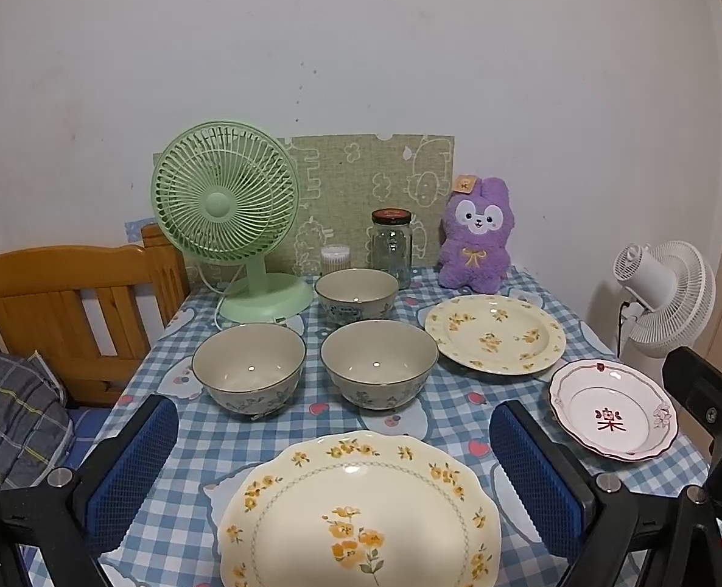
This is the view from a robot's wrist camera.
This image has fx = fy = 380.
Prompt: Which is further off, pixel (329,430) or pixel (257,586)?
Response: pixel (329,430)

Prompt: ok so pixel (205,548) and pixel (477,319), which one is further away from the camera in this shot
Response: pixel (477,319)

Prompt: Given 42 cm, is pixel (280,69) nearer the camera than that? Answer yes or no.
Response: No

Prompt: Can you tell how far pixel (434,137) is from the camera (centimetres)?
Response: 66.9

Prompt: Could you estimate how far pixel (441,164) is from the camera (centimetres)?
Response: 69.4

